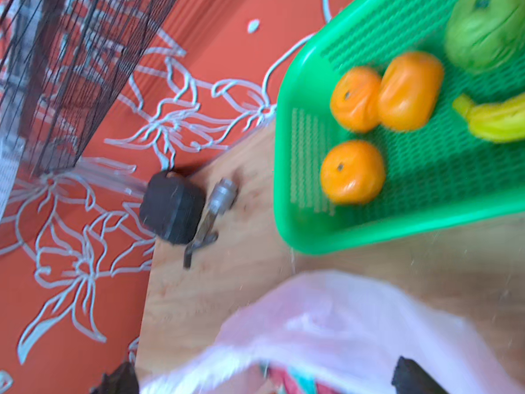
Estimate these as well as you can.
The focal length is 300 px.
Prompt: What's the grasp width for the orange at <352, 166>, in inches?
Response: 2.8 inches.

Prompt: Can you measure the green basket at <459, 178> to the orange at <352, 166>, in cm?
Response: 10.4 centimetres.

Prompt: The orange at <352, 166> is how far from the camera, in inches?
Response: 13.2 inches.

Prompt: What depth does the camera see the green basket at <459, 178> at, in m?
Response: 0.296 metres.

